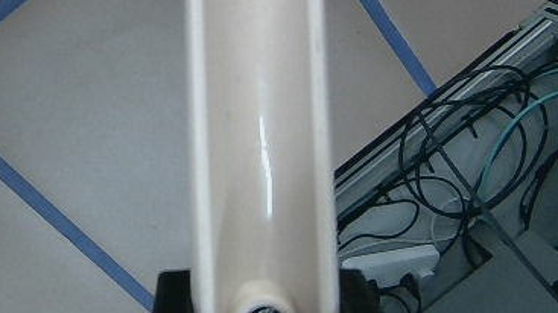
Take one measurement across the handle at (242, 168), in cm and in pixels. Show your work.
Actual size ≈ 3.0 cm
Edge pixels: (192, 170), (330, 166)
Apparent size = √((330 − 192)² + (170 − 166)²) = 138 px
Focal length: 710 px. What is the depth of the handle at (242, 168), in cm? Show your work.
Distance = focal length × actual size / apparent size = 710 × 3.0 / 138 = 15.4 cm
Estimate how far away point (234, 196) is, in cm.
15.6
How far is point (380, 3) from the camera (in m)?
0.481
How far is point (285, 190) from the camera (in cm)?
15.6
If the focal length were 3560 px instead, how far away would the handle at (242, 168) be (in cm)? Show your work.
Distance = focal length × actual size / apparent size = 3560 × 3.0 / 138 = 77.4 cm
